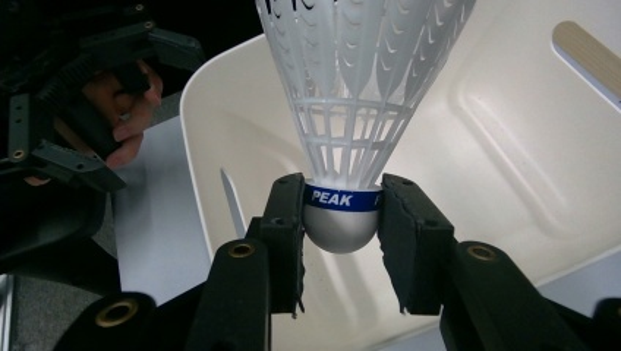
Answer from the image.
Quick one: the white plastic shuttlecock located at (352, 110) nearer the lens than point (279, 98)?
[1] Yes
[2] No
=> 1
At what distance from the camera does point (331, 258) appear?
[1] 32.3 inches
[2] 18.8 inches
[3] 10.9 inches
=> 3
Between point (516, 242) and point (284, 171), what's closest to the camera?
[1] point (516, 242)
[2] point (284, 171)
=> 1
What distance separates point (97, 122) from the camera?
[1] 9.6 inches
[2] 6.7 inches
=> 1
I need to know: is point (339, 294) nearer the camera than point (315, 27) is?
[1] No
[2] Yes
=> 1
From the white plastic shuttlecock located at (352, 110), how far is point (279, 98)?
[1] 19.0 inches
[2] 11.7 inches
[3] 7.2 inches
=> 3
